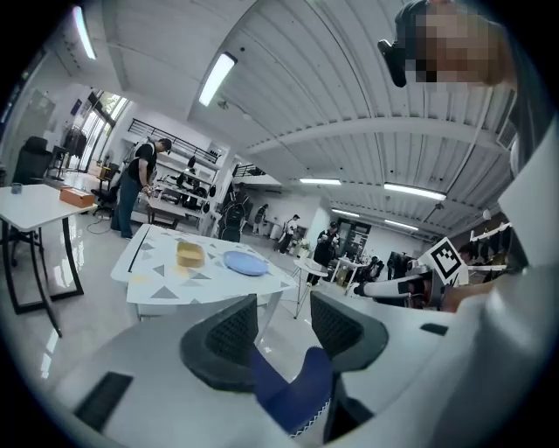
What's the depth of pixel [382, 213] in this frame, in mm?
Looks like 4013 mm.
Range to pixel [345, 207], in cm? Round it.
Maybe 475 cm.
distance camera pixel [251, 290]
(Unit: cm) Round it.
Its depth is about 49 cm.
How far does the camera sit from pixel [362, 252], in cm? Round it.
I'd estimate 442 cm.
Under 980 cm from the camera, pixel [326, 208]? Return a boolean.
True
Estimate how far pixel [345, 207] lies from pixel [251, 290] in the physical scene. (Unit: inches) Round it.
Roughly 200 in in a straight line.
